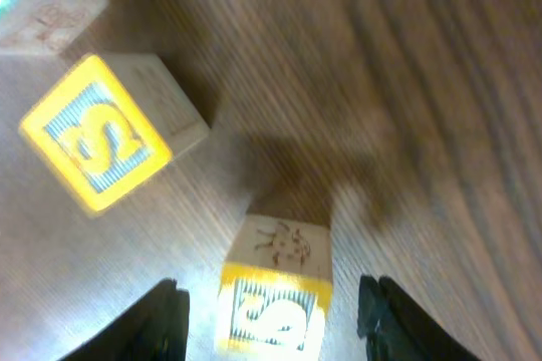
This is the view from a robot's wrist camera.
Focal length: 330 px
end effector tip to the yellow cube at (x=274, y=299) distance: 1.1 cm
